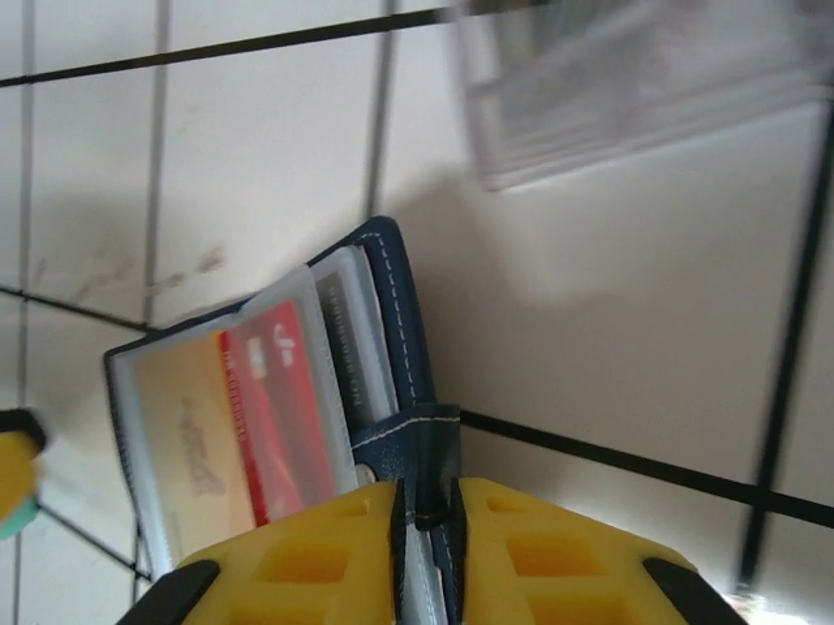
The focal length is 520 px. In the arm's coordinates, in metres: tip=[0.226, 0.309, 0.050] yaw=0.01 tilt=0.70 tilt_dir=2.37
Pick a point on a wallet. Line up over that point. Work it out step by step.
Wallet: pixel (409, 448)
Going straight down, the gripper lands at: (428, 507)
Gap right in the image ≈ -0.006 m
Gap up in the image ≈ 0.009 m
Image right, in the arm's axes = (cos(yaw), sin(yaw)) = (cos(0.01), sin(0.01)) = (1.000, 0.010)
Image up, in the arm's axes = (-sin(yaw), cos(yaw)) = (-0.010, 1.000)
Move = gap right * image right + gap up * image up = -0.006 * (1.000, 0.010) + 0.009 * (-0.010, 1.000) = (-0.006, 0.009) m
Goal = tip + move = (0.226, 0.309) + (-0.006, 0.009) = (0.220, 0.318) m
Distance to move = sqrt((-0.006)^2 + 0.009^2) = 0.011 m
Lined up before the move (within 0.02 m)? 0.011 < 0.02, so yes
